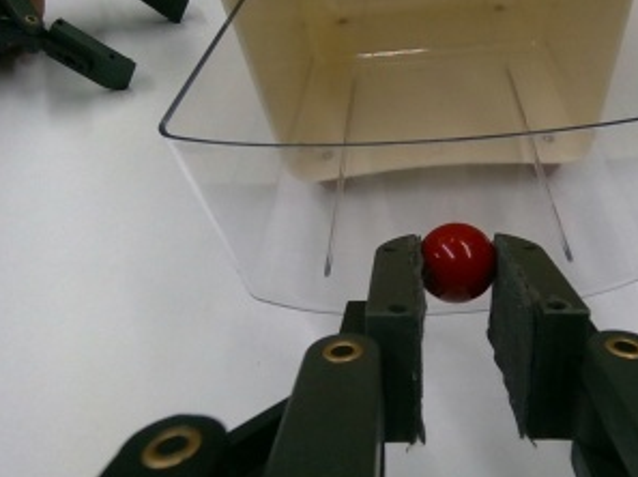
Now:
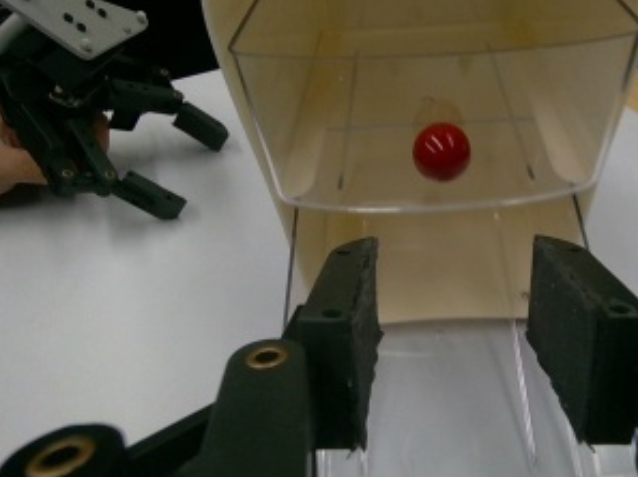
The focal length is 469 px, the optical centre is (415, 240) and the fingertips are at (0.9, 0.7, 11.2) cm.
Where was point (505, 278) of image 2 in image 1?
[522, 120]
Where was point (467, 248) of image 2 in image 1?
[472, 94]
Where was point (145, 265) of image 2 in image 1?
[90, 139]
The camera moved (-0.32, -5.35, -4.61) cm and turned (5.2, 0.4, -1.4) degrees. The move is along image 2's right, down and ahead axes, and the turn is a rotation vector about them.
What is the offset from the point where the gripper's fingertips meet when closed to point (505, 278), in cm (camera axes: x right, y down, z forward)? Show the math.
Same point in image 1: (522, 120)
Lens distortion: small
With the camera's turn undone = (522, 120) rotated by (-5.2, -0.4, 1.4) degrees = (519, 167)
Shift in y = 167 - 278 = -111 px
Pixels from centre = 167 - 240 = -73 px
Depth = (focal length × move down - pixels from centre × move ahead) / shift = (469 × (-5.35) - (-73) × (-4.61)) / (-111) = (-2509.15 - 336.53) / (-111) = -2845.68 / (-111) = 25.6 cm
Right of the camera = (x - centre x) × depth / focal length = (505 - 415) × 25.6 / 469 = 4.9 cm
Down from the camera = (y - centre y) × depth / focal length = (278 - 240) × 25.6 / 469 = 2.1 cm
From the fingertips = (right, down, depth) - fingertips = (4.9, 2.1, 25.6) - (0.9, 0.7, 11.2) = (4.0, 1.4, 14.4) cm
Between the fingers? no
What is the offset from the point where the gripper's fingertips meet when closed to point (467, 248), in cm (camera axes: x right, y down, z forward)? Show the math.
Same point in image 1: (472, 94)
Lens distortion: small
With the camera's turn undone = (472, 94) rotated by (-5.2, -0.4, 1.4) degrees = (470, 141)
Shift in y = 141 - 248 = -107 px
Pixels from centre = 141 - 240 = -99 px
Depth = (focal length × move down - pixels from centre × move ahead) / shift = (469 × (-5.35) - (-99) × (-4.61)) / (-107) = (-2509.15 - 456.39) / (-107) = -2965.54 / (-107) = 27.7 cm
Right of the camera = (x - centre x) × depth / focal length = (467 - 415) × 27.7 / 469 = 3.1 cm
Down from the camera = (y - centre y) × depth / focal length = (248 - 240) × 27.7 / 469 = 0.5 cm
From the fingertips = (right, down, depth) - fingertips = (3.1, 0.5, 27.7) - (0.9, 0.7, 11.2) = (2.2, -0.2, 16.5) cm
Between the fingers? no
